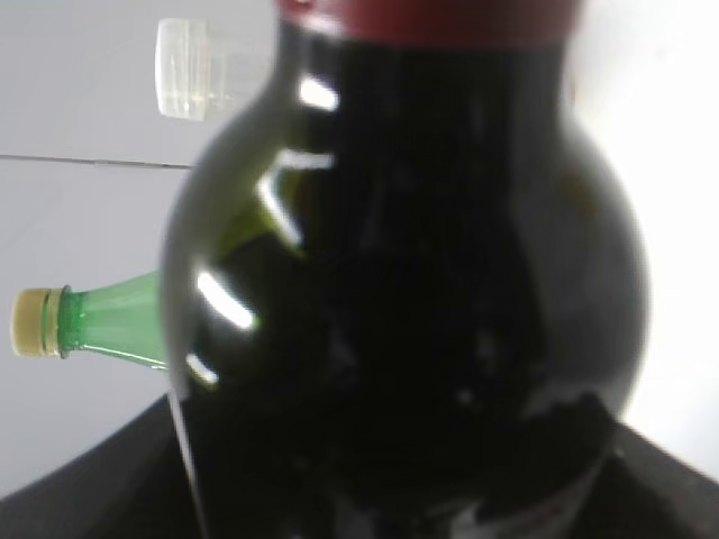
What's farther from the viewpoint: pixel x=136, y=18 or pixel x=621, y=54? Pixel x=136, y=18, I'd say.
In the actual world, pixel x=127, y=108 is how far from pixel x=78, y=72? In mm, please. Close to 38 millimetres.
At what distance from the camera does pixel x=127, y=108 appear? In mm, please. I'd say 411 millimetres.
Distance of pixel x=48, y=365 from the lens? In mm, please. I'd estimate 470 millimetres.
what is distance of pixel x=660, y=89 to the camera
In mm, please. Roughly 205 millimetres from the viewpoint.
